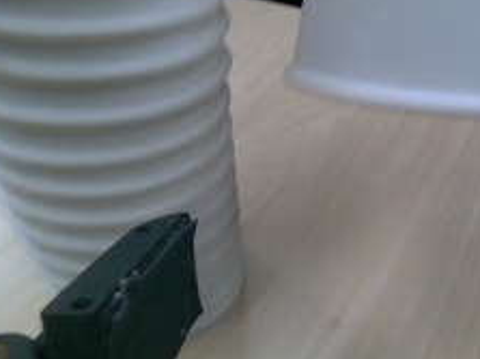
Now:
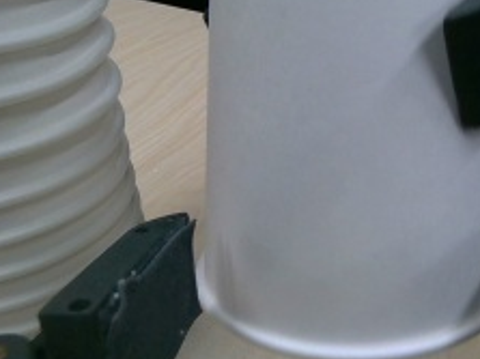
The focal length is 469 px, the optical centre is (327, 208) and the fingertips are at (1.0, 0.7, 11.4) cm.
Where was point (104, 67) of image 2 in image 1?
[219, 53]
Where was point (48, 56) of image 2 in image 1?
[172, 39]
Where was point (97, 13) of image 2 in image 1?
[218, 5]
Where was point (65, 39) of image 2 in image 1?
[188, 26]
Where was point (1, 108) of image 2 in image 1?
[127, 79]
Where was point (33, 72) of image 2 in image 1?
[157, 51]
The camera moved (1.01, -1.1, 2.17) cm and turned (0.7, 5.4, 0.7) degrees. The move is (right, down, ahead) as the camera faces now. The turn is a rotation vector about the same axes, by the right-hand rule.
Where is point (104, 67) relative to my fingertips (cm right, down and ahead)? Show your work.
Match in image 1: (219, 53)
Lens distortion: small
Corrected for the turn = (219, 53) rotated by (-0.7, -5.4, -0.7) degrees = (170, 57)
Parallax in x = 170 − 104 = 66 px
Pixels from centre = 170 − 327 = -157 px
Depth = (focal length × move right − pixels from centre × move ahead) / parallax = (469 × 1.01 − (-157) × 2.17) / 66 = (473.69 − (-340.69)) / 66 = 814.38 / 66 = 12.3 cm
Right of the camera = (x − centre x) × depth / focal length = (104 − 327) × 12.3 / 469 = -5.8 cm
Down from the camera = (y − centre y) × depth / focal length = (67 − 208) × 12.3 / 469 = -3.7 cm
Offset = (right, down, depth) − fingertips = (-5.8, -3.7, 12.3) − (1.0, 0.7, 11.4) = (-6.8, -4.4, 0.9) cm
Between the fingers? no
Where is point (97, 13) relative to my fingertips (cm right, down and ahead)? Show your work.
Match in image 1: (218, 5)
Lens distortion: small
Corrected for the turn = (218, 5) rotated by (-0.7, -5.4, -0.7) degrees = (168, 8)
Parallax in x = 168 − 97 = 71 px
Pixels from centre = 168 − 327 = -159 px
Depth = (focal length × move right − pixels from centre × move ahead) / parallax = (469 × 1.01 − (-159) × 2.17) / 71 = (473.69 − (-345.03)) / 71 = 818.72 / 71 = 11.5 cm
Right of the camera = (x − centre x) × depth / focal length = (97 − 327) × 11.5 / 469 = -5.6 cm
Down from the camera = (y − centre y) × depth / focal length = (13 − 208) × 11.5 / 469 = -4.8 cm
Offset = (right, down, depth) − fingertips = (-5.6, -4.8, 11.5) − (1.0, 0.7, 11.4) = (-6.6, -5.5, 0.1) cm
Between the fingers? no
